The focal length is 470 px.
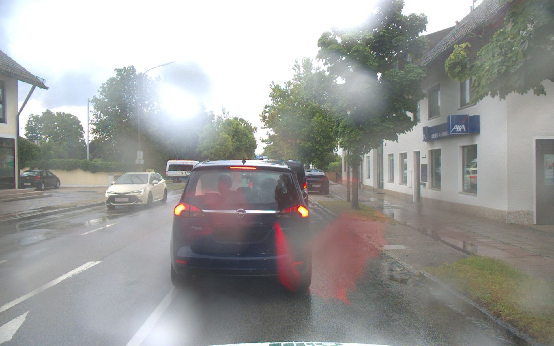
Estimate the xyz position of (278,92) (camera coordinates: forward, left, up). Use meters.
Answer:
(43.70, 0.29, 7.00)

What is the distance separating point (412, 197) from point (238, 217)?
62.5 feet

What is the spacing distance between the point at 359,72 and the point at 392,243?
7.18 meters

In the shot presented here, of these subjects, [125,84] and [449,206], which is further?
[125,84]

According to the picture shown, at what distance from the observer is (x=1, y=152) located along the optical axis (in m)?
25.9

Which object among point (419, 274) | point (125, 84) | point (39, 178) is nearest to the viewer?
point (419, 274)

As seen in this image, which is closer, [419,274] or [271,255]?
[271,255]

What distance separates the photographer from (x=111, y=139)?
43.9 m

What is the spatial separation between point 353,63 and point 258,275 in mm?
12421

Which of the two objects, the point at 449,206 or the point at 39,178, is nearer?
the point at 449,206

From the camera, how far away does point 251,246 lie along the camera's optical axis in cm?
531

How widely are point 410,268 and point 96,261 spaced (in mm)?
5203

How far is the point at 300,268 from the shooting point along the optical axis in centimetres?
538

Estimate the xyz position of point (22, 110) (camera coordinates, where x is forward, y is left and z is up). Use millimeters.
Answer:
(25986, 14480, 3150)

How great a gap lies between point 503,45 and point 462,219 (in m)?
9.95

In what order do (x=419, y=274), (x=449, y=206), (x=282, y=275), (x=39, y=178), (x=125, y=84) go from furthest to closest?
1. (x=125, y=84)
2. (x=39, y=178)
3. (x=449, y=206)
4. (x=419, y=274)
5. (x=282, y=275)

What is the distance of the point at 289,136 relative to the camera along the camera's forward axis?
4501 centimetres

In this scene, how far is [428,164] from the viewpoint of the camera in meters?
20.4

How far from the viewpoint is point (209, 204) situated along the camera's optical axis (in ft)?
17.7

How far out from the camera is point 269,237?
534 centimetres

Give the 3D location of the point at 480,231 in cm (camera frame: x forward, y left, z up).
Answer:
(1167, -500, -146)

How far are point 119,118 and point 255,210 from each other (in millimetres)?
43161

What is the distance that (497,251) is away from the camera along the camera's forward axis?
8786 mm
